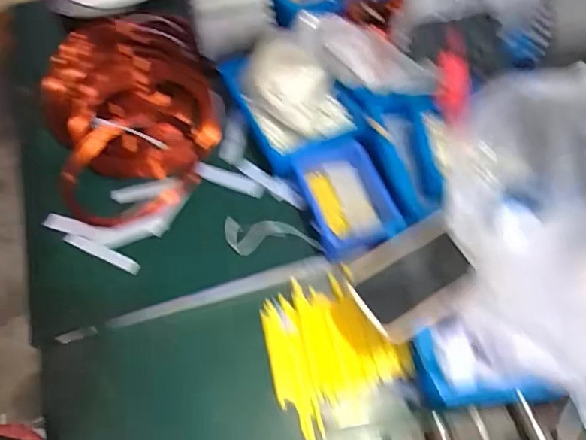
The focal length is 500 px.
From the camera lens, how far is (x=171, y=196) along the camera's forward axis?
72.6cm

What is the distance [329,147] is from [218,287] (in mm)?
251

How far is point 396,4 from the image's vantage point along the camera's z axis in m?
0.815

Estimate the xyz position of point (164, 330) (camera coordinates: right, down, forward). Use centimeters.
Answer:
(-17.0, 14.6, 65.2)

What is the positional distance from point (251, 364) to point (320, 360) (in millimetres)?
132

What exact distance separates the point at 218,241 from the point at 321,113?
24.0 centimetres

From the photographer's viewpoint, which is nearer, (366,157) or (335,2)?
(366,157)

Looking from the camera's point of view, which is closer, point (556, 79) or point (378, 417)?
point (556, 79)

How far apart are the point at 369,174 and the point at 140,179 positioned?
33.5 cm

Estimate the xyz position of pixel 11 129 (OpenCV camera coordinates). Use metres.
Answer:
(-1.049, -0.336, 1.785)

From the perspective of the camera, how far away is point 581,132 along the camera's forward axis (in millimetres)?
511

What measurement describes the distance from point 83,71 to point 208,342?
45.8 centimetres

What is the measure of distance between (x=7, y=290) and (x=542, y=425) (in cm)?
142.6

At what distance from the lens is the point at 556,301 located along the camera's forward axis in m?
0.503

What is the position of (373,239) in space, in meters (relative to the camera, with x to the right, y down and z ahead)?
(0.099, 0.024, 0.633)

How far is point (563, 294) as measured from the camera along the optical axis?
498mm

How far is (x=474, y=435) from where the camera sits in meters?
0.556

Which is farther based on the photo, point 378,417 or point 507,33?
point 507,33

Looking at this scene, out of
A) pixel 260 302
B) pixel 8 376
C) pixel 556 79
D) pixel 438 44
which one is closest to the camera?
pixel 556 79

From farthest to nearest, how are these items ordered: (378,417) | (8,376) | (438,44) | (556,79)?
(8,376) → (438,44) → (378,417) → (556,79)

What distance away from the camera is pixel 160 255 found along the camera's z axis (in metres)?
0.673

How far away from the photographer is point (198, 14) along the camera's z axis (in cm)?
73.7

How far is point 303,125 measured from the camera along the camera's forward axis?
0.741 metres
